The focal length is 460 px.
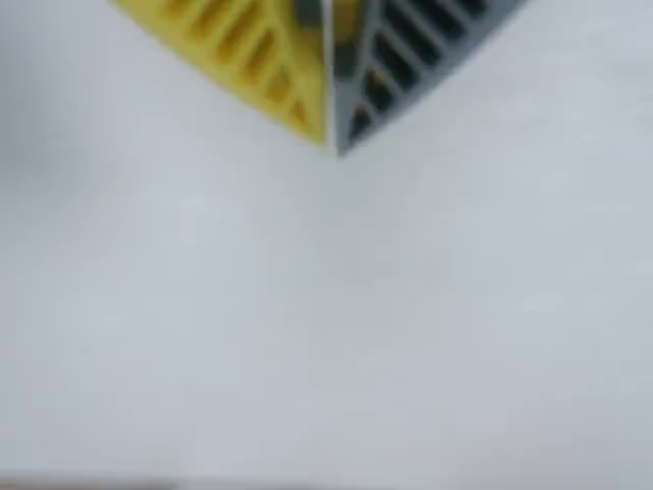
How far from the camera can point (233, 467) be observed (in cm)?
21.1

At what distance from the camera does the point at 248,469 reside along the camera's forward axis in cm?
21.0

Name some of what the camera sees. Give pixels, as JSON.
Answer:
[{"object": "mat", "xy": [306, 328]}]

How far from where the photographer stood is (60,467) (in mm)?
207

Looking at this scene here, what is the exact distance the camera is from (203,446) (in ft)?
0.69

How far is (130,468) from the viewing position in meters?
0.21

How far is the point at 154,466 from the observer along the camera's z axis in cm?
21.1
